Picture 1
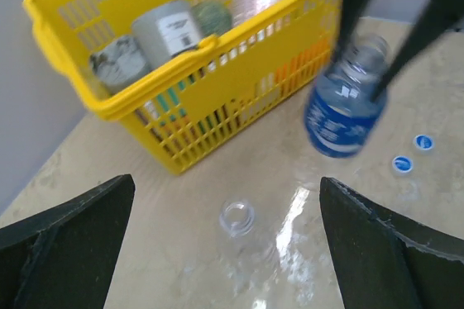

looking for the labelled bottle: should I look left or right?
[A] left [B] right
B
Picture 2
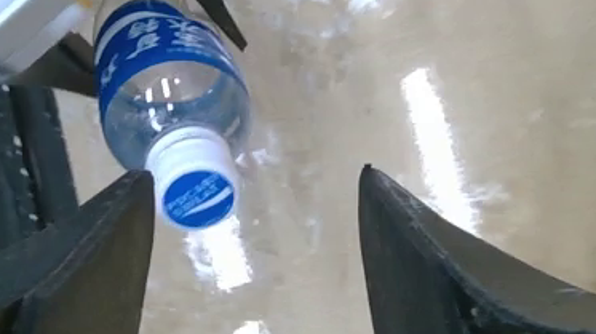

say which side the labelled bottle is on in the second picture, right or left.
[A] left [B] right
A
